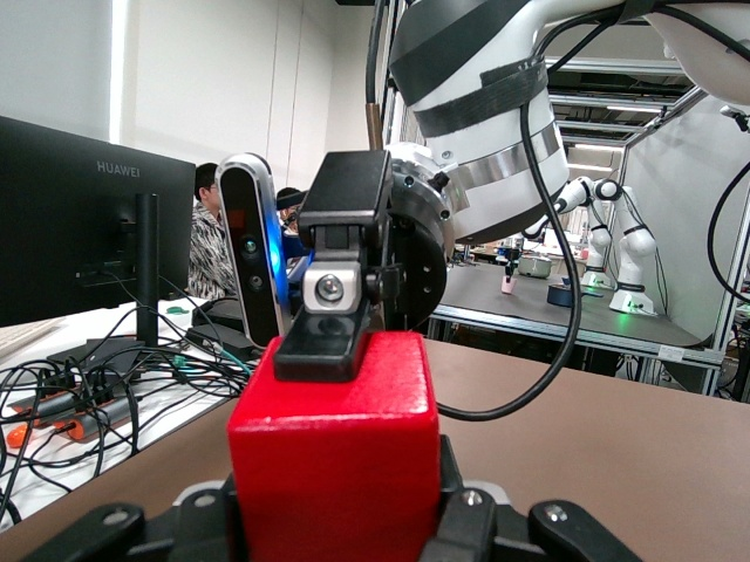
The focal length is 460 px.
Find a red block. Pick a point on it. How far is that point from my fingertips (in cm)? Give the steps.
Where the fingertips would meet: at (350, 457), depth ≈ 16.4 cm
Red block: at (336, 459), depth ≈ 10.3 cm
Ahead = object depth − fingertip depth = 10.3 − 16.4 = -6.1 cm
Right of the fingertips ≈ 0.1 cm
Down from the fingertips ≈ -2.3 cm
Straight-line distance = √(ahead² + right² + down²) = √((-6.1)² + 0.1² + (-2.3)²) = 6.5 cm
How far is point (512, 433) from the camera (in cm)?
77.1
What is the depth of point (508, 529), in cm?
10.8
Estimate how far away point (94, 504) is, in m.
0.485
